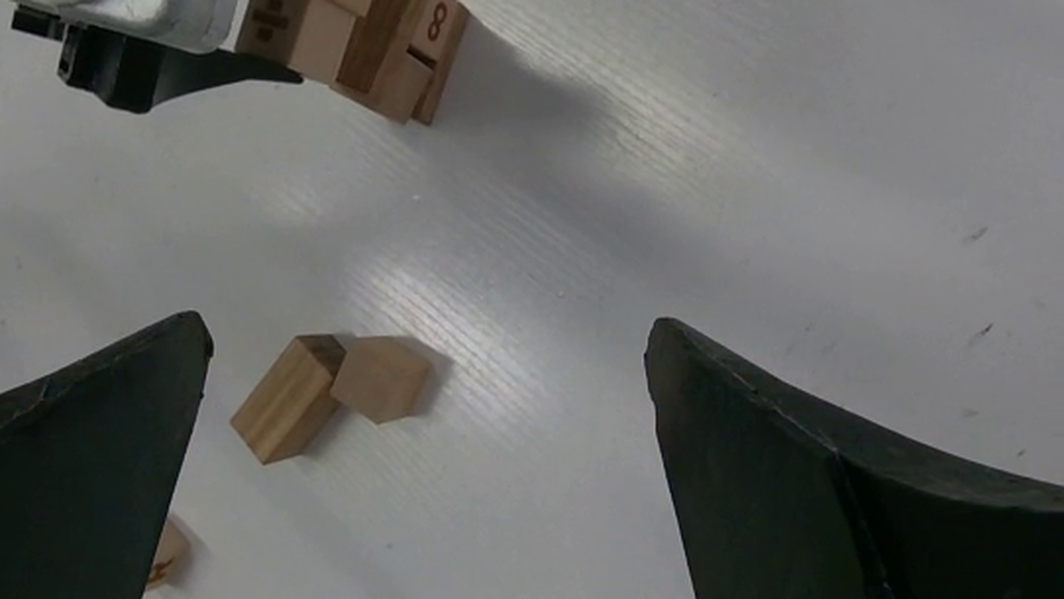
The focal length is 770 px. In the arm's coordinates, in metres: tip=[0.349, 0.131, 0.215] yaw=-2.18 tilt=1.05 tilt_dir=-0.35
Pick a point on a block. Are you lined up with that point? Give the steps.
Block: at (289, 407)
Spot straight below the gripper: (637, 331)
Offset right in the picture ≈ -0.160 m
Offset up in the picture ≈ -0.037 m
Picture right, in the arm's axes = (cos(yaw), sin(yaw)) = (cos(-2.18), sin(-2.18)) = (-0.572, -0.820)
Picture up, in the arm's axes = (-sin(yaw), cos(yaw)) = (0.820, -0.572)
Move = offset right × picture right + offset up × picture up = -0.160 × (-0.572, -0.820) + (-0.037) × (0.820, -0.572) = (0.061, 0.152) m
Goal = tip + move = (0.349, 0.131) + (0.061, 0.152) = (0.410, 0.283) m
Distance to move = √(0.061² + 0.152²) = 0.164 m
Lined up (within 0.02 m)? 0.164 ≥ 0.02, so no
